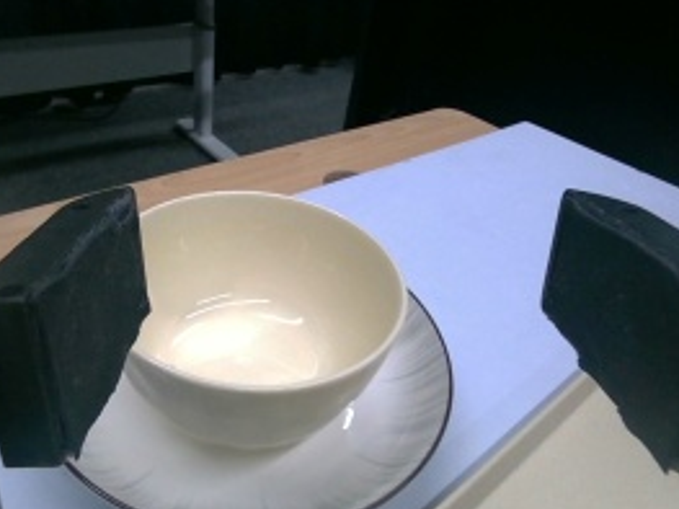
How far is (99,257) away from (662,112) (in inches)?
38.11

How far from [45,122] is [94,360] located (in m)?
2.098

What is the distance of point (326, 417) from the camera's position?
0.203 metres

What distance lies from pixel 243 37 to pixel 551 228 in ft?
7.070

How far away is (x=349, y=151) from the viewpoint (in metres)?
0.533

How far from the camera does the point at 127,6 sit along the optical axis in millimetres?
1851

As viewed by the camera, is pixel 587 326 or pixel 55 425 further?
pixel 587 326

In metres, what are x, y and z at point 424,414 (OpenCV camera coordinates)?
(0.036, 0.068, 0.241)

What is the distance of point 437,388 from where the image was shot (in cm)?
24.8

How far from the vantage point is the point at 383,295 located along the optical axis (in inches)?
9.29

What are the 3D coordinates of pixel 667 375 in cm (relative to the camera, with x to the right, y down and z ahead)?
(4.7, 1.7, 8.2)

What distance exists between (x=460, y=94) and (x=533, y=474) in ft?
3.547

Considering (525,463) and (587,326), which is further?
(525,463)

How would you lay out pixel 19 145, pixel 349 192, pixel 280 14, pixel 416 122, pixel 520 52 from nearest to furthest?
pixel 349 192 → pixel 416 122 → pixel 520 52 → pixel 19 145 → pixel 280 14

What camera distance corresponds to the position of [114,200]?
9.6 cm

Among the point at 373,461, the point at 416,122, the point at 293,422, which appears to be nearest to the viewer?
the point at 293,422

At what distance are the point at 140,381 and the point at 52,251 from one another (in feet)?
0.419

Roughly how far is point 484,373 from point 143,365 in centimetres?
18.4

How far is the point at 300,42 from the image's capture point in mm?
2503

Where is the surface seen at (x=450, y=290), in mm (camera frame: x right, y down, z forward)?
(68, 22, 351)

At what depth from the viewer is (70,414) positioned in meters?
0.076

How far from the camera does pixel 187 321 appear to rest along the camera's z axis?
28.2cm

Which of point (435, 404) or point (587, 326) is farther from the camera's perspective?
point (435, 404)
